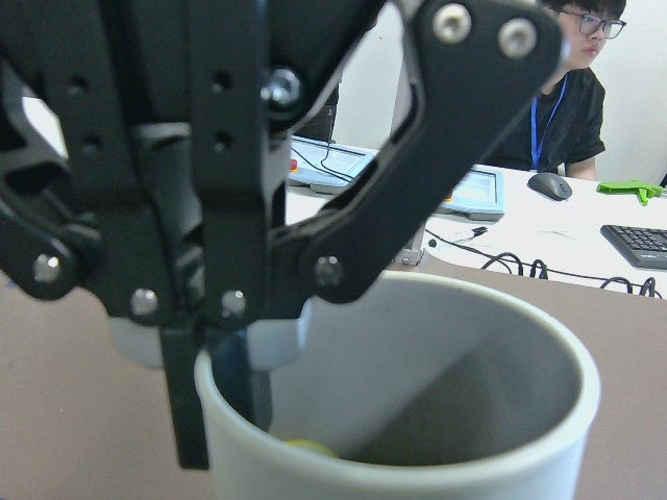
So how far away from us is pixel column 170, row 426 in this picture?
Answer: Approximately 38.5 centimetres.
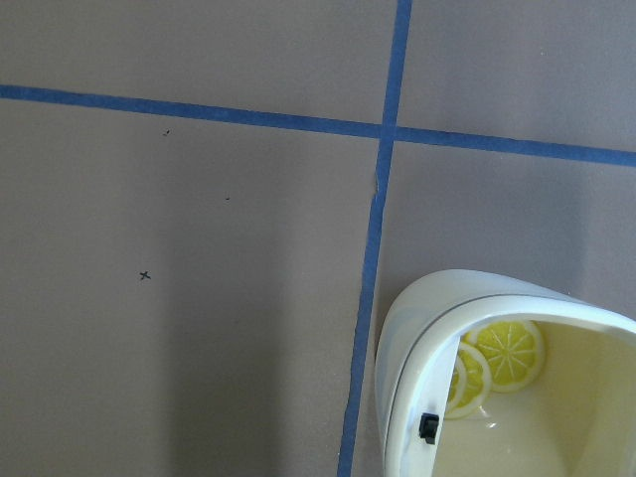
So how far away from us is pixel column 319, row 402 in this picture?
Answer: Approximately 35.1 centimetres.
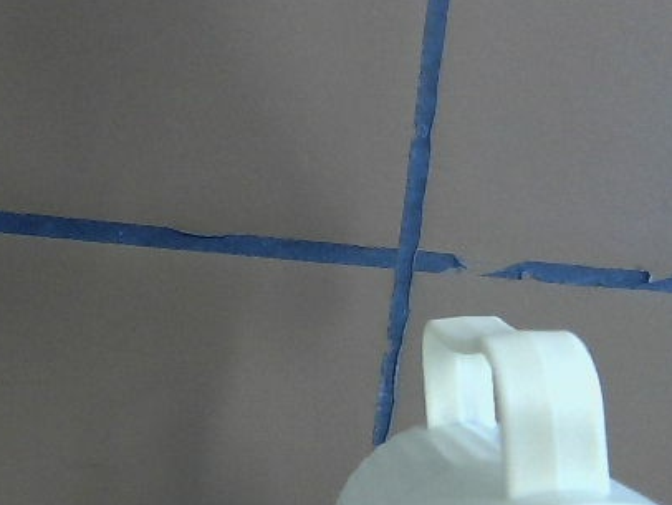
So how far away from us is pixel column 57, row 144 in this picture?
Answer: Approximately 33.7 centimetres.
